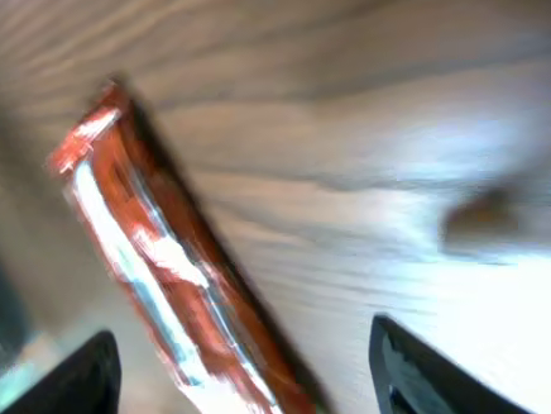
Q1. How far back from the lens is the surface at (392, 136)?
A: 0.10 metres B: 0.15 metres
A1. A

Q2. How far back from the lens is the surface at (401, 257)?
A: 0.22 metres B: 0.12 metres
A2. B

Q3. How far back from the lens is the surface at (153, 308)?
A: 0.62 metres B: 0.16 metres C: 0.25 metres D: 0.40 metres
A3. B

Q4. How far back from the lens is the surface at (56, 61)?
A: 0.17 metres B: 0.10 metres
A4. A

